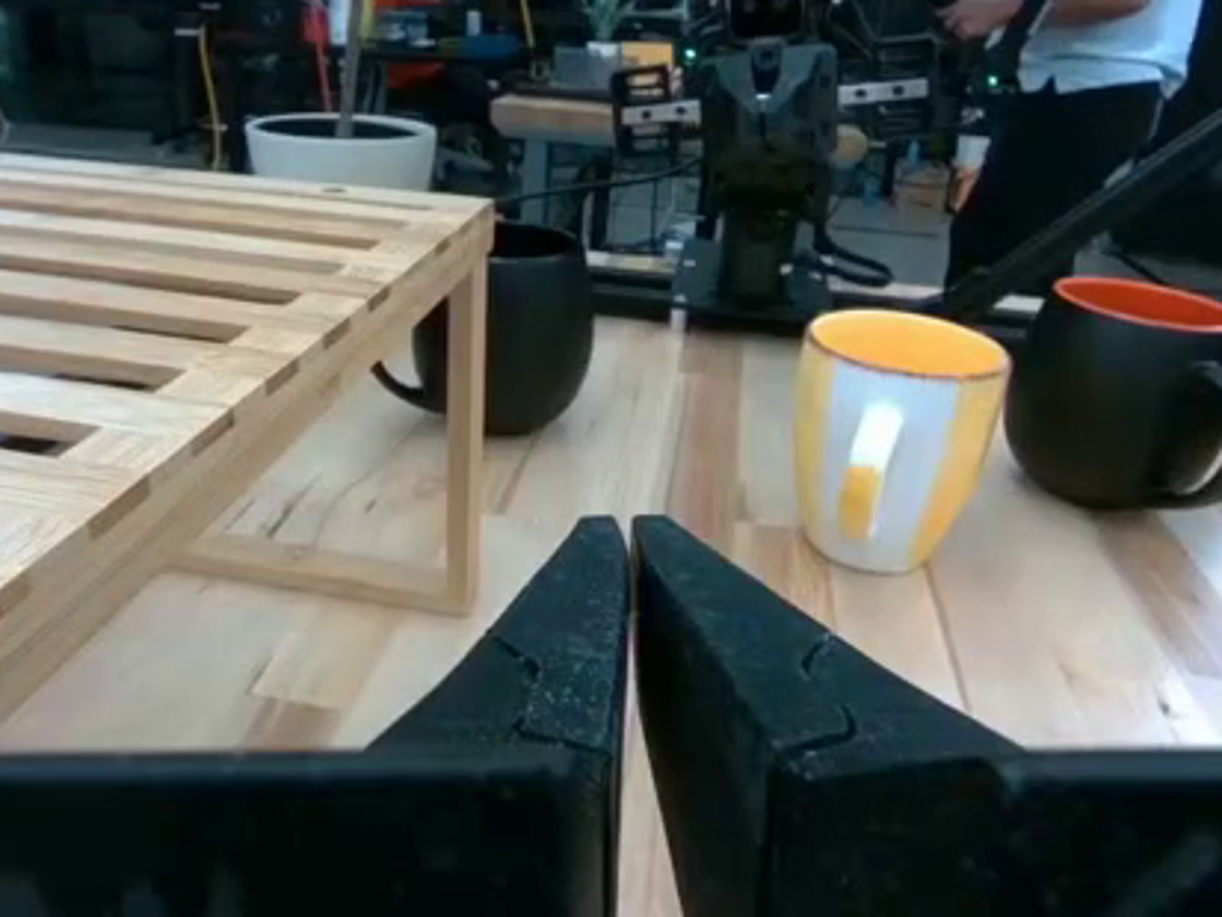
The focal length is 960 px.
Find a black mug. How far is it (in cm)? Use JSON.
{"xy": [1125, 409], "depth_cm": 48.3}
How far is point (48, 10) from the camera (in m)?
4.844
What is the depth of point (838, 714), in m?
0.062
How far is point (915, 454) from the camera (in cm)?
40.8
